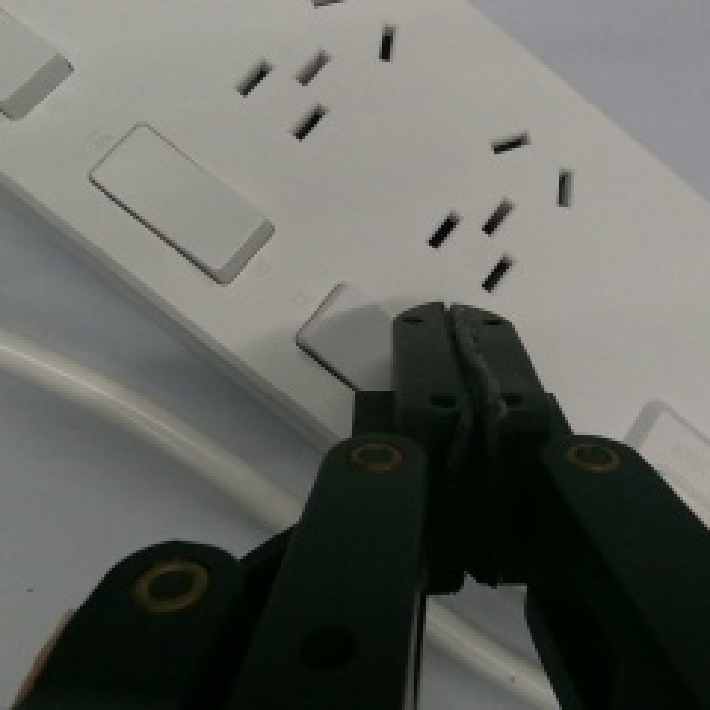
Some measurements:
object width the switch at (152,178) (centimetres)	1.3
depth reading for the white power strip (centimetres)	11.6
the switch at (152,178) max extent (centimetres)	2.9
